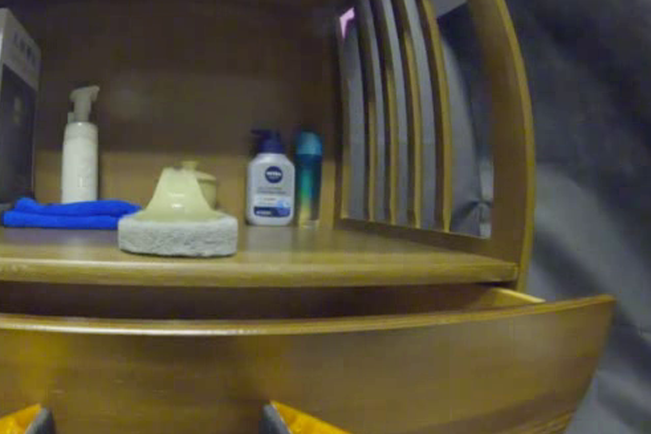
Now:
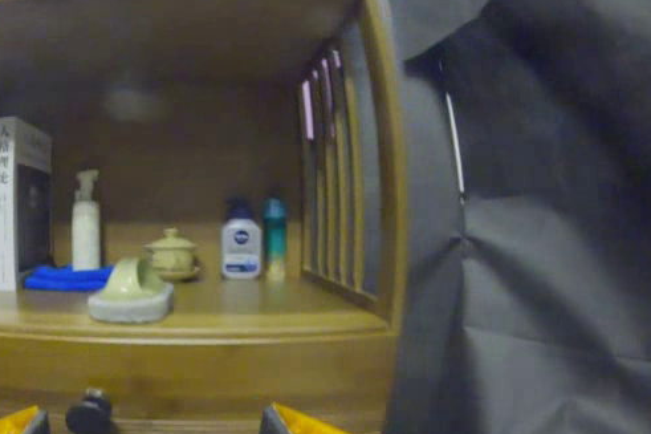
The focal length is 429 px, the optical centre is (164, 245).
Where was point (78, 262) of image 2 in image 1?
[71, 195]
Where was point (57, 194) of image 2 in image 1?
[43, 116]
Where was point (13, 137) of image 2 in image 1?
[2, 32]
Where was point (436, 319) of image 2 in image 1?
hidden
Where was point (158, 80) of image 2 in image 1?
out of view
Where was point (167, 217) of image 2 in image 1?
[179, 148]
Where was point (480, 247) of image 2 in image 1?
hidden
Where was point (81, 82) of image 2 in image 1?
out of view
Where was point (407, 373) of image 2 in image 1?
hidden
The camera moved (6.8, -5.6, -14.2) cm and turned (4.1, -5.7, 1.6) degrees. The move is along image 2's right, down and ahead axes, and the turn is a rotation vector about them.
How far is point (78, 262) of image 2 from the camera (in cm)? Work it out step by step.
Match in image 1: (71, 195)
Lens distortion: too large to triangulate
Depth by eye ≈ 66.3 cm
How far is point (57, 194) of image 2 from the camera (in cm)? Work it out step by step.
Match in image 1: (43, 116)
Lens distortion: too large to triangulate
Depth by eye ≈ 71.7 cm
